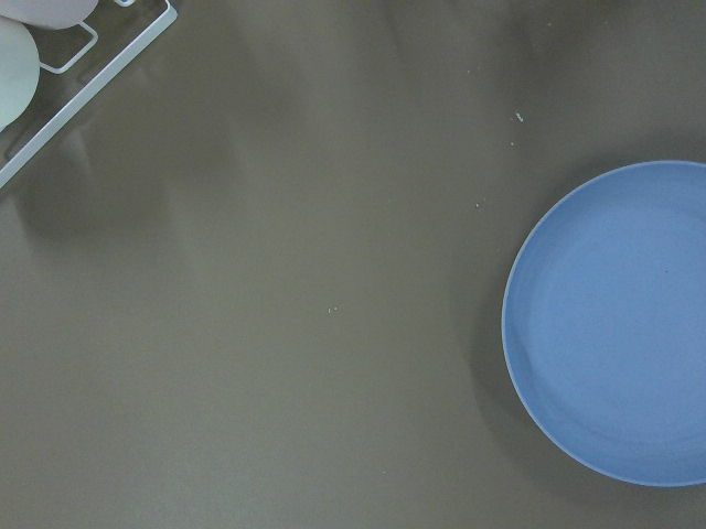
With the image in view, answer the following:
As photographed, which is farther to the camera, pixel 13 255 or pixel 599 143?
pixel 13 255

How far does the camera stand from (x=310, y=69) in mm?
391

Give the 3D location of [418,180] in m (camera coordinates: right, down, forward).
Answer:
(0.049, -0.066, 0.388)

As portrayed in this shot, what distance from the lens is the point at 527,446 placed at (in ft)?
1.265

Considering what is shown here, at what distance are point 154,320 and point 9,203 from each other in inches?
5.94

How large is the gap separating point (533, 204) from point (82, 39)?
369 mm

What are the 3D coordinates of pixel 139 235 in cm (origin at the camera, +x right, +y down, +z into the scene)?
(-16.7, -2.5, 40.2)

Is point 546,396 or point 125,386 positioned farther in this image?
point 125,386

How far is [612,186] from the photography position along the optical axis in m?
0.364

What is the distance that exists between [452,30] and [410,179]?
115 mm

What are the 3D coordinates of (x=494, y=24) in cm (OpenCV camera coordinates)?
(10.5, -18.1, 38.2)

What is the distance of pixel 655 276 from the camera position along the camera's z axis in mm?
374

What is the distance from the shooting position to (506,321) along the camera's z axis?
369mm

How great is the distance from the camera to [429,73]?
38.6cm

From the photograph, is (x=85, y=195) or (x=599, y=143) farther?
(x=85, y=195)

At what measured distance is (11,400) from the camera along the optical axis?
16.14 inches

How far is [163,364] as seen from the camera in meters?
0.402

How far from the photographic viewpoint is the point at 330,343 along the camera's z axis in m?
0.394

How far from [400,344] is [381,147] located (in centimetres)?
15.1

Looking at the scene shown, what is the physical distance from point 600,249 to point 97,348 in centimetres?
39.2

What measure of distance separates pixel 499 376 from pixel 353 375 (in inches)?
4.32
